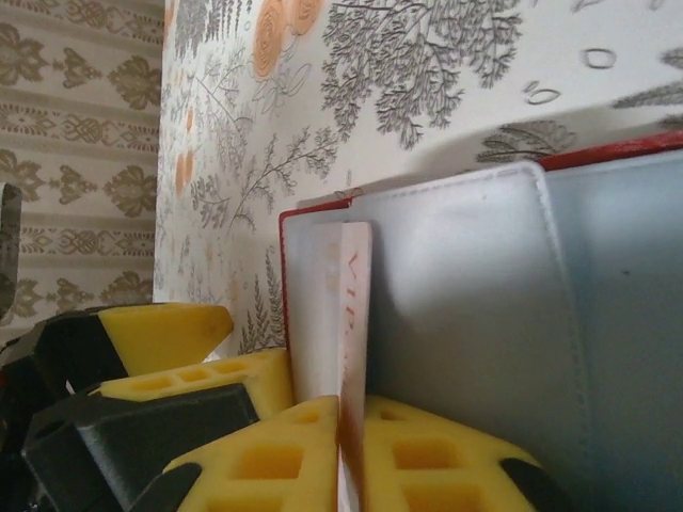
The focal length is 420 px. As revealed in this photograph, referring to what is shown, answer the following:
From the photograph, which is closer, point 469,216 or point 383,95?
point 469,216

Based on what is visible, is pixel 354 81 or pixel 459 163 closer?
pixel 459 163

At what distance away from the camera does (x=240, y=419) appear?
0.367 feet

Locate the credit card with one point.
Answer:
[355, 309]

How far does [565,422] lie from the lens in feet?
0.215

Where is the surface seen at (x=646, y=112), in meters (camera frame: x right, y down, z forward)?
(0.044, -0.021, 0.061)

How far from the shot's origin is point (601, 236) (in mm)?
61

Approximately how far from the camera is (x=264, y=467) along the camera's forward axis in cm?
7.1

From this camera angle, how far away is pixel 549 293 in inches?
2.63

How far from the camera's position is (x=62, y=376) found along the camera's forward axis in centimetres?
17.2

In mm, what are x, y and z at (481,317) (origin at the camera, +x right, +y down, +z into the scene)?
(25, 11, 77)

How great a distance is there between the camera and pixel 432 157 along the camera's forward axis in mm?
99

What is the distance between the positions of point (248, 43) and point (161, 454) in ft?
0.657

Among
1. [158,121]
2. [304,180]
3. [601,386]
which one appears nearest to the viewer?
[601,386]

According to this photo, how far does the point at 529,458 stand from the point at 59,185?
59.7cm

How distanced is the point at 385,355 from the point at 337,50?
3.98 inches

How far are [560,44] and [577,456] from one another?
69 mm

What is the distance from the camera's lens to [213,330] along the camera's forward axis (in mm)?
222
